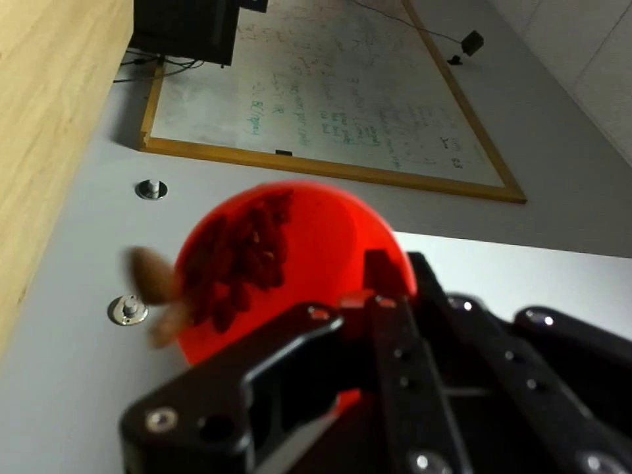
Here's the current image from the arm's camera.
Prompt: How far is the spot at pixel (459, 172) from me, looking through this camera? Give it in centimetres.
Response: Around 158 centimetres

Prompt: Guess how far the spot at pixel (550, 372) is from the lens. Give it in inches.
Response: Around 4 inches

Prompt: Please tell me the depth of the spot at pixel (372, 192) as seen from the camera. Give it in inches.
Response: Around 57 inches

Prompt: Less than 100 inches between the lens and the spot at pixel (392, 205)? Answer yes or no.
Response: Yes

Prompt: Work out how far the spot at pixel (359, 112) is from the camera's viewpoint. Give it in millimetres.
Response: Around 1673 millimetres

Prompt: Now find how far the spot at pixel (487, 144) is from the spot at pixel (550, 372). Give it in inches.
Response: Around 69 inches

